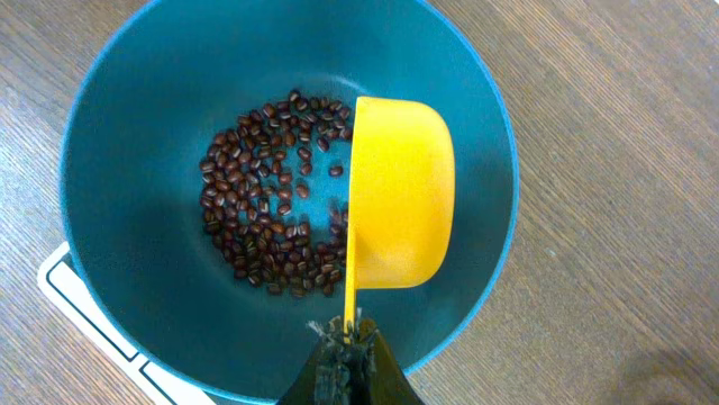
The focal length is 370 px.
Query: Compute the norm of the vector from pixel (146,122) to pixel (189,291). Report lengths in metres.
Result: 0.076 m
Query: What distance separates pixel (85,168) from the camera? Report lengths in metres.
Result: 0.132 m
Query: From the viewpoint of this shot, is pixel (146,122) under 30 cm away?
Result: Yep
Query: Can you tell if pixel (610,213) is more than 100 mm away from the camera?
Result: Yep
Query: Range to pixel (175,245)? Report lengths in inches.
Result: 6.7 in
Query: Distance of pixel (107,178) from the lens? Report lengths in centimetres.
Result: 14.1 cm
